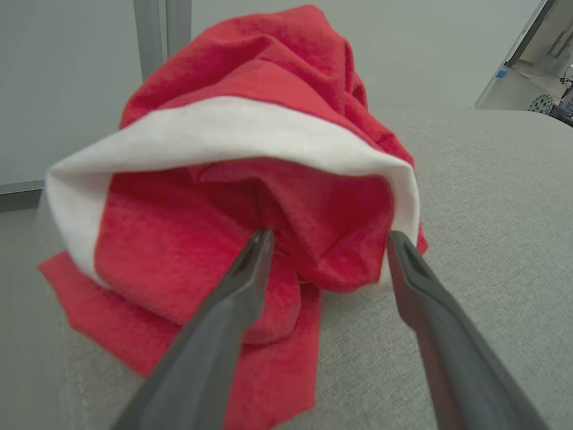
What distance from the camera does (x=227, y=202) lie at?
4.61 inches

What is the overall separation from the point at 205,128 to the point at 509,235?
11.22 inches

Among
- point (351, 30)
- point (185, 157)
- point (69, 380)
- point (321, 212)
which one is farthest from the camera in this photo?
point (351, 30)

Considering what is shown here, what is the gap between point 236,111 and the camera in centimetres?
9.3

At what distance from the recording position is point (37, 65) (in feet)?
1.448

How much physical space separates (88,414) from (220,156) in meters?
0.153

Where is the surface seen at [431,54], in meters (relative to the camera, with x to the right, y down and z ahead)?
(0.371, -0.413, 0.705)

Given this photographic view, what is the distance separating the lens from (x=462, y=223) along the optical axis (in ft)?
0.819

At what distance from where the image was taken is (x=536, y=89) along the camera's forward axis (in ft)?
8.436

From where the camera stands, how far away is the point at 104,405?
14.9 cm

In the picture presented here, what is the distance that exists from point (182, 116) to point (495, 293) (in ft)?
0.765

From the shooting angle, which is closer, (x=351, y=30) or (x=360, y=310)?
(x=360, y=310)

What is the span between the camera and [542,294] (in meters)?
0.208

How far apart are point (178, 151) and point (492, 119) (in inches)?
23.39

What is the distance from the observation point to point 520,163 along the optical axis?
14.34 inches

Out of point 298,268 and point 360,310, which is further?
point 360,310

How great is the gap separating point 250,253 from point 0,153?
618 millimetres

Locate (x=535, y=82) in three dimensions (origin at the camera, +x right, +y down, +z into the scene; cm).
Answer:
(270.3, -145.5, 283.2)

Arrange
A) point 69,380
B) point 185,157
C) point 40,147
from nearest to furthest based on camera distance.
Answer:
point 185,157 < point 69,380 < point 40,147

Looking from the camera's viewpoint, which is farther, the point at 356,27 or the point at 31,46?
the point at 356,27

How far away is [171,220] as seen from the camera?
0.360 ft

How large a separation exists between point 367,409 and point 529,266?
0.196m

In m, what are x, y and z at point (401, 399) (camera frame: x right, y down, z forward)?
(0.060, 0.097, 0.146)
